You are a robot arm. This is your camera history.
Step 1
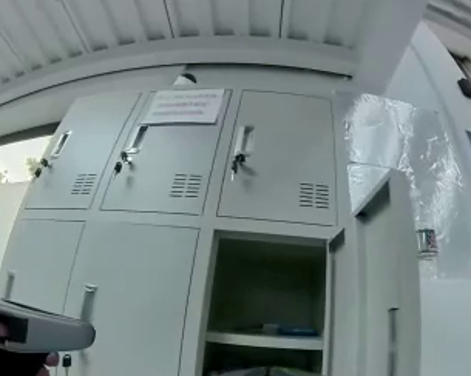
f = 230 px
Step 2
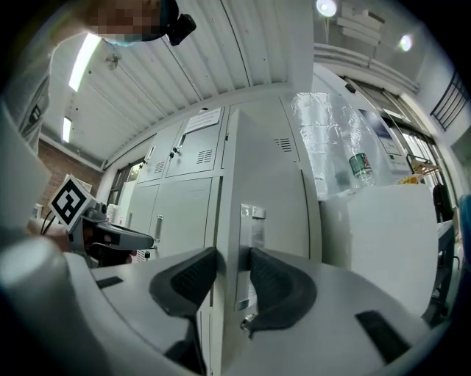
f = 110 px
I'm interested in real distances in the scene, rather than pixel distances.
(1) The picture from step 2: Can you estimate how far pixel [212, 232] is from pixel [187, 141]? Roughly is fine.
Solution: approx. 44 cm
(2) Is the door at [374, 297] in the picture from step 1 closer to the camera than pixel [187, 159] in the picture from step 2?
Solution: yes
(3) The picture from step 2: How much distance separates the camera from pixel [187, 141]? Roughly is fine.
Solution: approx. 50 cm
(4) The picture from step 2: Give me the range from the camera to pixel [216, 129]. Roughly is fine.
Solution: approx. 46 cm
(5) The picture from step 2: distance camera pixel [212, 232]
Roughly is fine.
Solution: approx. 31 cm
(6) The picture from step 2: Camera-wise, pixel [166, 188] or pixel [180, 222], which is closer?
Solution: pixel [180, 222]
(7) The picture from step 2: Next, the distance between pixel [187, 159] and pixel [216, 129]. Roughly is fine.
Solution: approx. 18 cm
